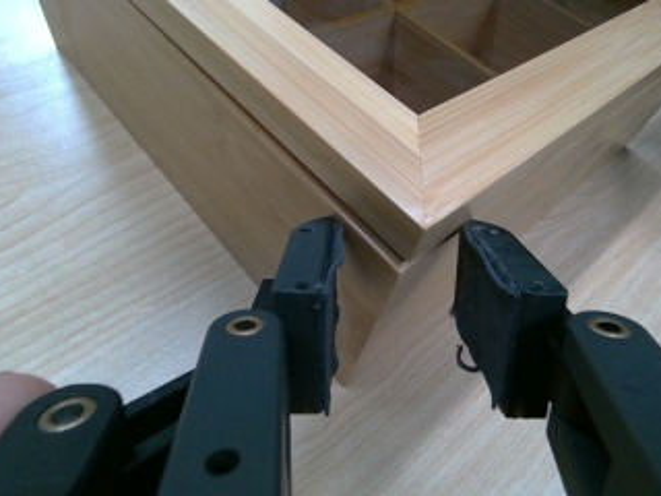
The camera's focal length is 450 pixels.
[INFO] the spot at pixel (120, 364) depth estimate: 152 mm
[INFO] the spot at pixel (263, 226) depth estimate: 142 mm
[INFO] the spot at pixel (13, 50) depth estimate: 234 mm
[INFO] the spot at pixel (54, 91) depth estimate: 221 mm
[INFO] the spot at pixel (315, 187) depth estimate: 101 mm
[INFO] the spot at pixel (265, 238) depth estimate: 147 mm
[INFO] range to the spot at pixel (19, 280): 164 mm
